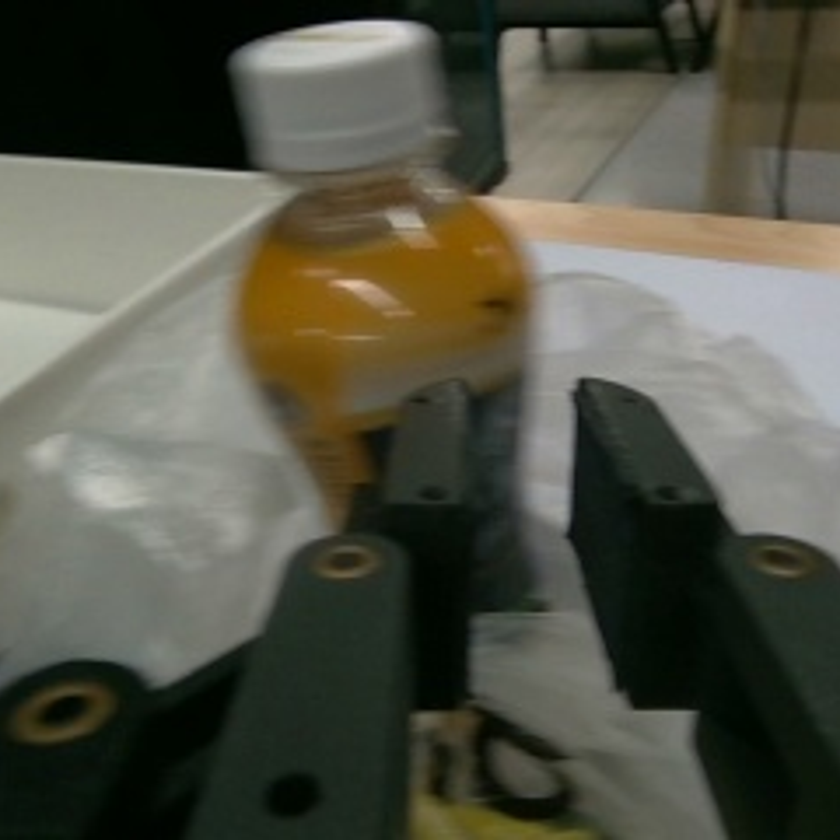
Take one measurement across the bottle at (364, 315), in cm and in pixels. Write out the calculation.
Actual span ~ 5.4 cm
Opposite edges: (232, 317), (526, 313)
Span in pixels = sqrt((526 - 232)**2 + (317 - 313)**2) = 294 px
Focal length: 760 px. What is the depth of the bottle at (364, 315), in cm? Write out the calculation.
Depth = focal length * actual span / span in pixels = 760 * 5.4 / 294 = 14.0 cm
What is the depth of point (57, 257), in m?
0.407
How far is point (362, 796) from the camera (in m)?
0.048
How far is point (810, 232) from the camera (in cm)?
43.9
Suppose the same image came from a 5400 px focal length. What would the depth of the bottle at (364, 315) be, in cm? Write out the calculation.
Depth = focal length * actual span / span in pixels = 5400 * 5.4 / 294 = 99.2 cm
